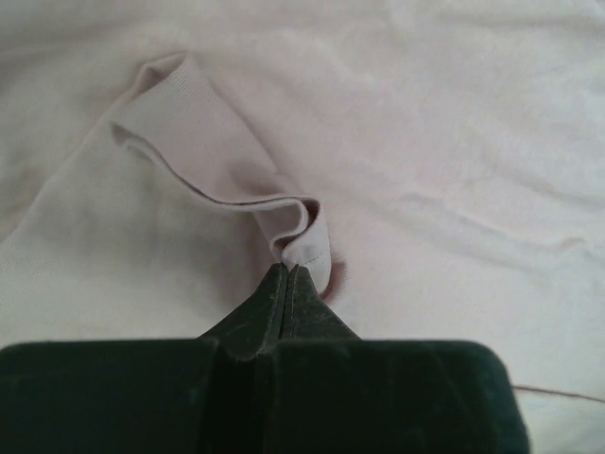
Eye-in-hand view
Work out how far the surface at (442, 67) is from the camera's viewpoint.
0.164 meters from the camera.

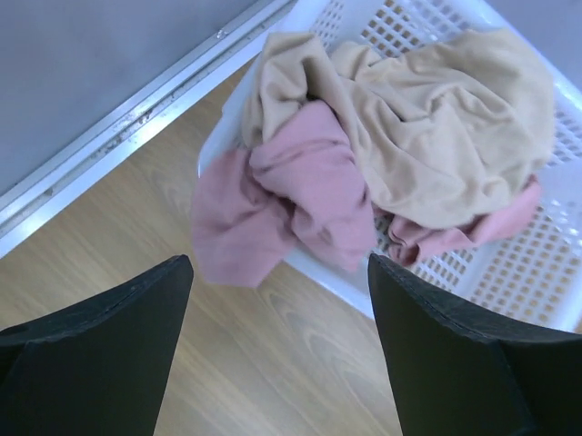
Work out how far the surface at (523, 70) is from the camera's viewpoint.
0.285 meters from the camera.

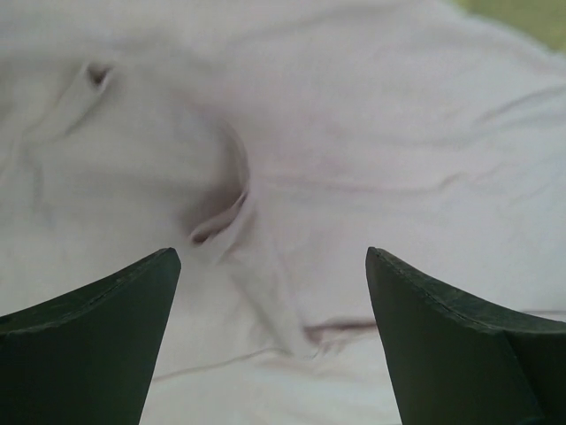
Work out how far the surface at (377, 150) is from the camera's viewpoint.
0.229 meters from the camera.

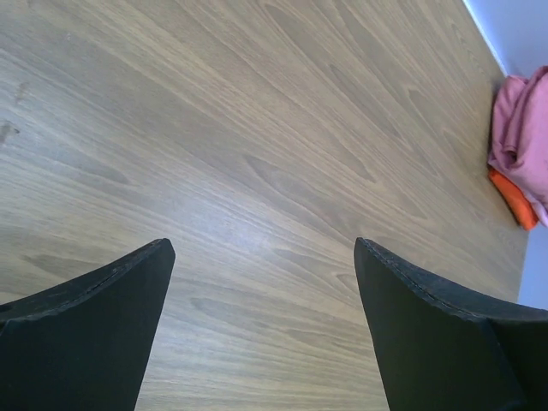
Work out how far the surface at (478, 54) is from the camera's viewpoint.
0.592 meters from the camera.

